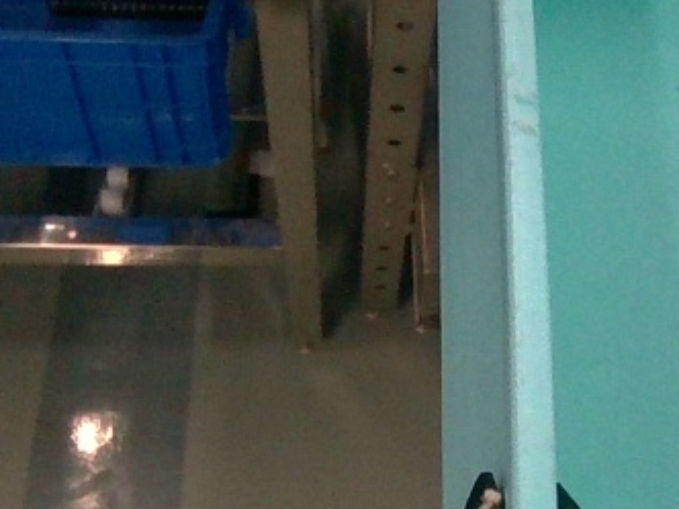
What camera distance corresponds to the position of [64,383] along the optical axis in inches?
44.40

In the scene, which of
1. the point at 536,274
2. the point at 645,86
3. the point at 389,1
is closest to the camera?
the point at 536,274

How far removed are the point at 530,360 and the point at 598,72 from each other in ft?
0.47

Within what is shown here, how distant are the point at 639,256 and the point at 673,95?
0.04 meters

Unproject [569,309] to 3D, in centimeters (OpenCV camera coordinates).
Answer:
(5.1, 1.2, 18.1)

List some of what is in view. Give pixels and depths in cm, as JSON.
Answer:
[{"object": "floor", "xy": [15, 507], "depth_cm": 101.8}]

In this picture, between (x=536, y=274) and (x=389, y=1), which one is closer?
(x=536, y=274)

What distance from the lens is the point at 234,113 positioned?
0.94 meters

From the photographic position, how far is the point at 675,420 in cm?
17.2

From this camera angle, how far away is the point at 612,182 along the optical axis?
192 mm

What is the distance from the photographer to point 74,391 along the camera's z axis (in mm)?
1116

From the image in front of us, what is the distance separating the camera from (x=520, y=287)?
0.08 meters

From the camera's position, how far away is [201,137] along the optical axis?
91.4 cm

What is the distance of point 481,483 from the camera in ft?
0.27

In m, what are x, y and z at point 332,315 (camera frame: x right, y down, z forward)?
(-0.010, 0.090, 1.204)

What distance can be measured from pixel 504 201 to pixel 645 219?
4.88 inches

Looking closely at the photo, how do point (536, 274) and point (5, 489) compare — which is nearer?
point (536, 274)

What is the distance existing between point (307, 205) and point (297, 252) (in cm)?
11.5
